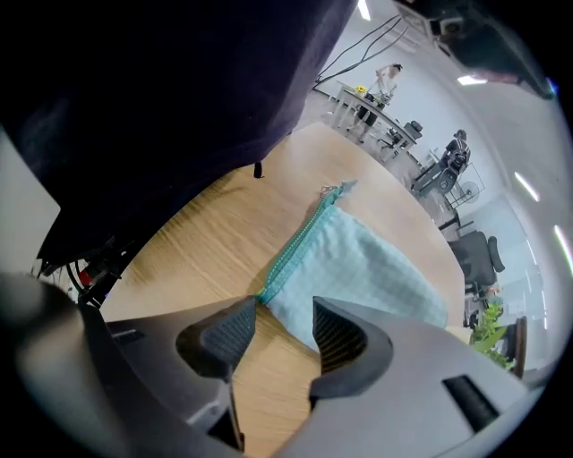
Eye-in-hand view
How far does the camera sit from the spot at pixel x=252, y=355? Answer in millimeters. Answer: 116
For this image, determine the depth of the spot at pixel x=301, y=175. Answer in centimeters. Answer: 21.1
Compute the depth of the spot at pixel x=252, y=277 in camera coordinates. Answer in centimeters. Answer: 14.8
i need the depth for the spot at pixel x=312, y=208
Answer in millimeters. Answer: 195
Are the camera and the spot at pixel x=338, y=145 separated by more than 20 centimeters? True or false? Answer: True.
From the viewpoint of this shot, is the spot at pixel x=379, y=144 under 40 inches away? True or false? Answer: False.
